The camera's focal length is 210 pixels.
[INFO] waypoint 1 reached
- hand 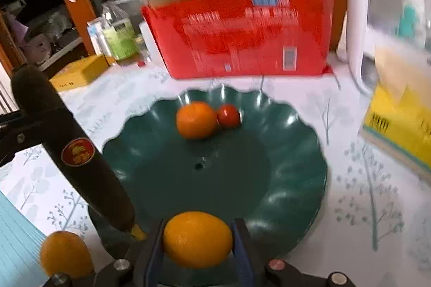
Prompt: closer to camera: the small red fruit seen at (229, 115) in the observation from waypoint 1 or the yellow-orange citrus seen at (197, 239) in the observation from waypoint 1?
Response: the yellow-orange citrus

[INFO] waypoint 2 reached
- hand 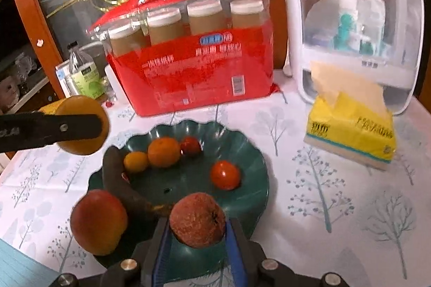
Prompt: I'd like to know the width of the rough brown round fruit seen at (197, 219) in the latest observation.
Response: 1.1 in

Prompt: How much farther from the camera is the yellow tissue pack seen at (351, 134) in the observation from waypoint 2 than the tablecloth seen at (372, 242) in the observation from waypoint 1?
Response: 3.4 in

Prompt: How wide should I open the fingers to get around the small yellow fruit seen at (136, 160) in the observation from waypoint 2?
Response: 1.4 in

